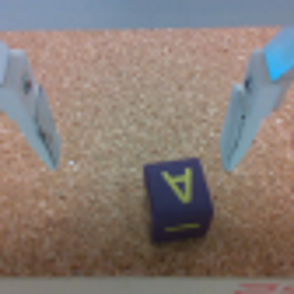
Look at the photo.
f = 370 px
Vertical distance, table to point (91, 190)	0.00 meters
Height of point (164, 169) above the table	0.04 meters
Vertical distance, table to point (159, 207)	0.03 meters
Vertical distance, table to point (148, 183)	0.03 meters
